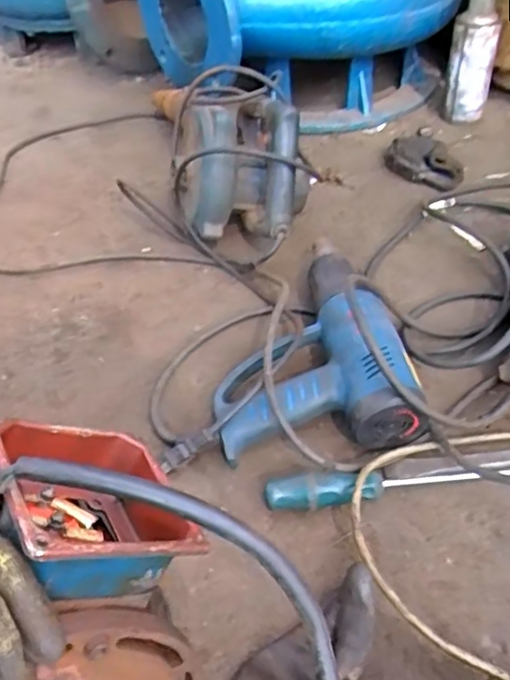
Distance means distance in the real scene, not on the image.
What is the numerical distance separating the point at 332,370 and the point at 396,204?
1.139ft

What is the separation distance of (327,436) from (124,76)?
871mm

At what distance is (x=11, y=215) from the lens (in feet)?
2.781

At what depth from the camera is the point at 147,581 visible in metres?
0.301

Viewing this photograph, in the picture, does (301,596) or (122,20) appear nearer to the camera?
(301,596)

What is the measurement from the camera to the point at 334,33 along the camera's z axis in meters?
0.842

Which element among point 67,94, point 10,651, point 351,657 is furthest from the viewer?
point 67,94

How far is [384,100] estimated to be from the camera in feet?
3.304

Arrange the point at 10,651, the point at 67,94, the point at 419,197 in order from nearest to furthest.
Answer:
the point at 10,651 < the point at 419,197 < the point at 67,94

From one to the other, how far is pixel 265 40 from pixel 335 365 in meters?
0.522

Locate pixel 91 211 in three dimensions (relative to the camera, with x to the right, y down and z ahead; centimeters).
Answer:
(-22.5, -17.8, 85.2)

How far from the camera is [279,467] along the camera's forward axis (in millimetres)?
551

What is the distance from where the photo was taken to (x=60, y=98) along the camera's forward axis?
1.119 meters

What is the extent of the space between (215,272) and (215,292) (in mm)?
35

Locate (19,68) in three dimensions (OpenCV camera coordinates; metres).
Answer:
(-0.463, -0.534, 1.217)

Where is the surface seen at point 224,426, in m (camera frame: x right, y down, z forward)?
(-0.027, 0.077, 0.544)

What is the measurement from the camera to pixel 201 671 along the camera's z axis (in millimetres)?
436

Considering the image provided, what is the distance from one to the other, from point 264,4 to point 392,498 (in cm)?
67.7

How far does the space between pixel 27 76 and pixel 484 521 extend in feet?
3.729

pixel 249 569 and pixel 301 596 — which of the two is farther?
pixel 249 569

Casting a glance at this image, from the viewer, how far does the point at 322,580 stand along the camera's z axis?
480 mm

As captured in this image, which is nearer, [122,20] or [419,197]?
[419,197]

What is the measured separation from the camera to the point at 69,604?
0.280 meters
